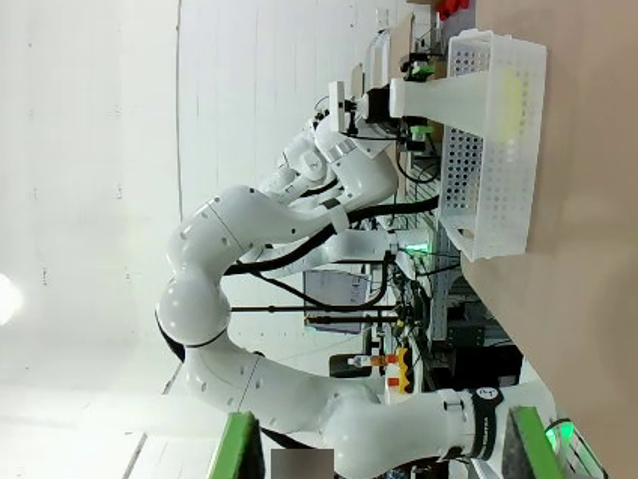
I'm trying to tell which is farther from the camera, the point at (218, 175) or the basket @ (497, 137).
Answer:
point at (218, 175)
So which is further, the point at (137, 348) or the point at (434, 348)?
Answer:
point at (137, 348)
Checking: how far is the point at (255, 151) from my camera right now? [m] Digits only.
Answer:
4.36
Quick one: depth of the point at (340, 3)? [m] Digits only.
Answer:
4.09
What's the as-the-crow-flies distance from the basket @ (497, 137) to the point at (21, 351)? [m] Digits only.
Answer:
5.12
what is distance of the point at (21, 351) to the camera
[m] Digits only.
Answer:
4.57
